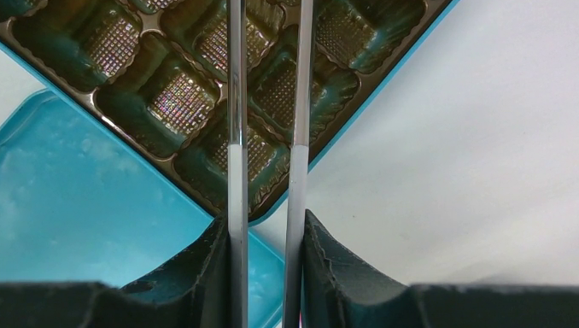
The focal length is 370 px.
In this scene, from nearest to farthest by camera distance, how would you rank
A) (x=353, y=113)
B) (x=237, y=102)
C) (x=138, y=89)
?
(x=237, y=102)
(x=353, y=113)
(x=138, y=89)

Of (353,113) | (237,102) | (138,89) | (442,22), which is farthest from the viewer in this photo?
(442,22)

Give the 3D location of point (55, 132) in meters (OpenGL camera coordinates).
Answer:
(-0.129, 0.017, -0.196)

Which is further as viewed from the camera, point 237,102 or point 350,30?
point 350,30

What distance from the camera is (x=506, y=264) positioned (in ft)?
0.772

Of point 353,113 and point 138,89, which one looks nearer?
point 353,113

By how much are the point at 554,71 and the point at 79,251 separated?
296mm

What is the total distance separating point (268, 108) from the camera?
0.200m

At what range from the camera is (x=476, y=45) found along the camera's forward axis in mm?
219

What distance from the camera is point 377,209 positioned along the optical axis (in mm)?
223

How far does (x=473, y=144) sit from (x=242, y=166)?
170 mm

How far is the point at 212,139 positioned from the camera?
0.635 ft

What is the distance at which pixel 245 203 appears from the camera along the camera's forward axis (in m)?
0.112

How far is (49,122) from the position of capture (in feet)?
0.640

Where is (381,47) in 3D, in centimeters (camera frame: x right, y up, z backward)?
(4.6, 5.8, -18.9)

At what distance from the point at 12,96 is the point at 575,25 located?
321mm

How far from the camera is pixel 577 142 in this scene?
0.761ft

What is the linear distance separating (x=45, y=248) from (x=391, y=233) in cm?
20.2

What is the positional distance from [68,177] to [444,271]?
22.9 cm

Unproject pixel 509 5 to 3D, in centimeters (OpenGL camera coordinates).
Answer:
(12.5, 9.0, -21.9)

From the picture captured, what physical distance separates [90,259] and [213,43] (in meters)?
0.140

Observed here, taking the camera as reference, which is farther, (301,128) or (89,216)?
(89,216)

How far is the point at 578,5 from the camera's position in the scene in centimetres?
22.3
